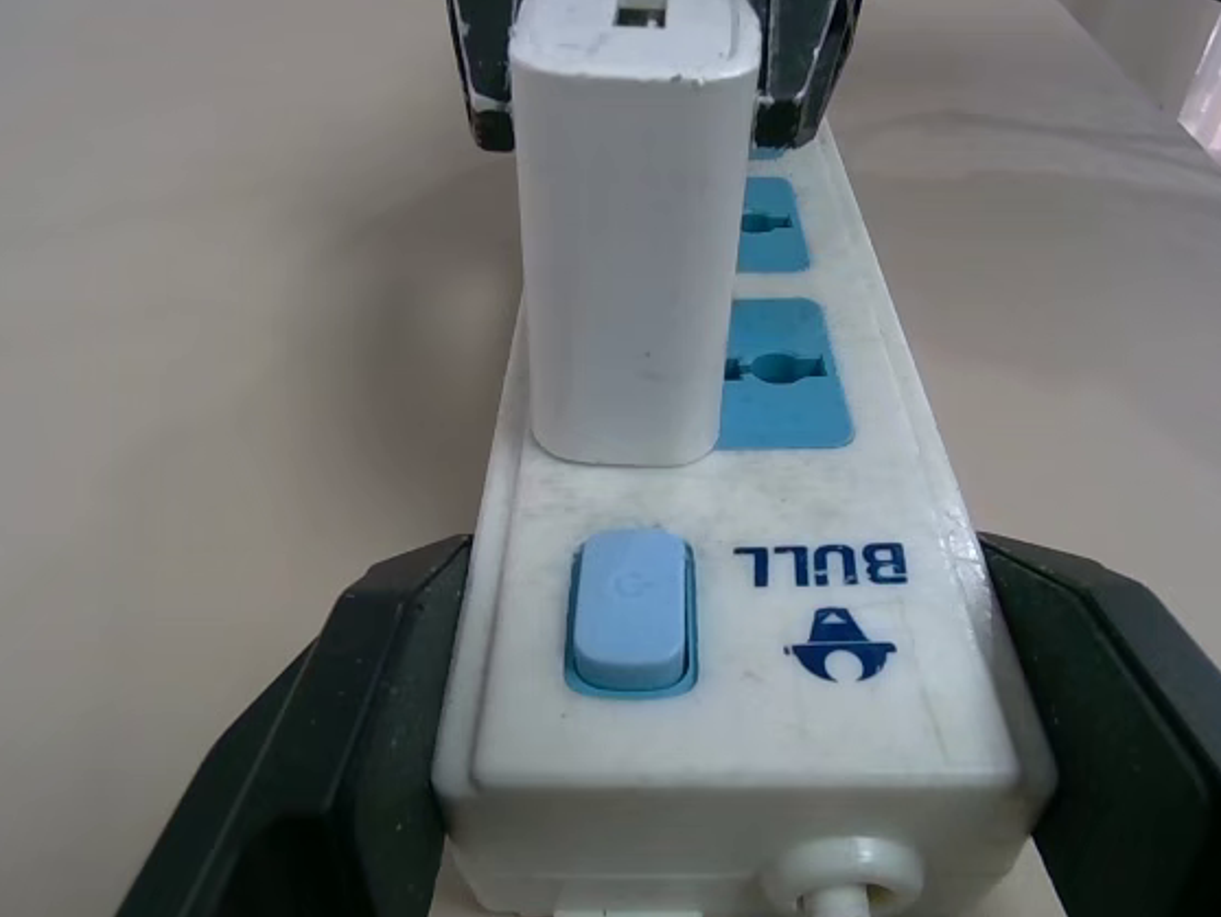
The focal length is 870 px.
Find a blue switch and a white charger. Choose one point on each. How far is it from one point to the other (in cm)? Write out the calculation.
Blue switch: pixel (629, 613), depth ≈ 8.5 cm
White charger: pixel (624, 235), depth ≈ 8.3 cm
Difference across the image ≈ 3.7 cm
Depth difference = 8.5 - 8.3 = 0.2 cm
Straight-line distance = √(difference across the image² + depth difference²) = √(3.7² + 0.2²) = 3.7 cm
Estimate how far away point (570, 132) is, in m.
0.08
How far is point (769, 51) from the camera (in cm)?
7.8
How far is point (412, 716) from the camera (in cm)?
7.6
